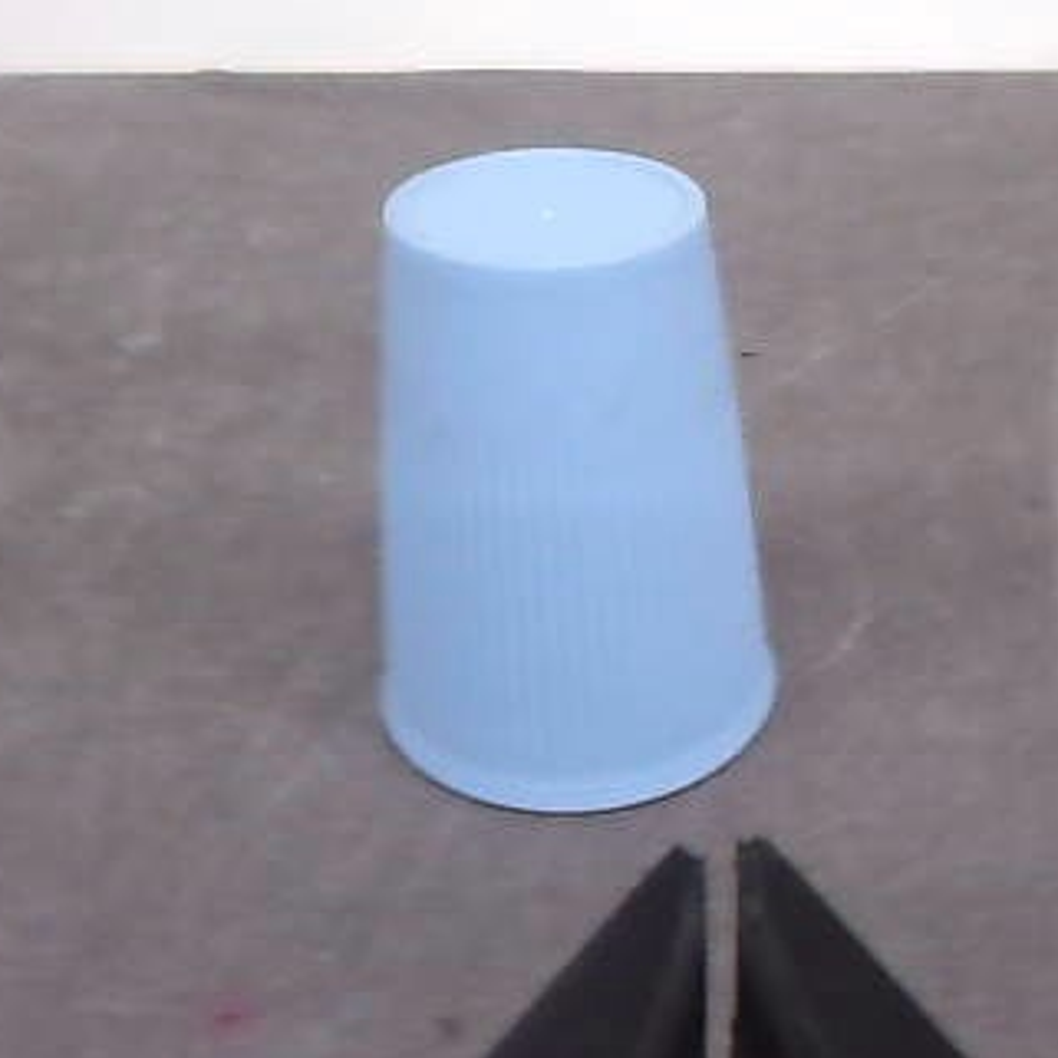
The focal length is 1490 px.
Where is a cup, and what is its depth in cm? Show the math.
Location: (575, 644)
Endpoints: (580, 149), (580, 809)
Apparent size = 809 - 149 = 660 px
True size ≈ 12.4 cm
Distance = focal length * true size / apparent size = 1490 * 12.4 / 660 = 28.0 cm
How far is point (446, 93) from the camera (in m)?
0.657
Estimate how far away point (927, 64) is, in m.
0.685
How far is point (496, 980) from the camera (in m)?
0.254
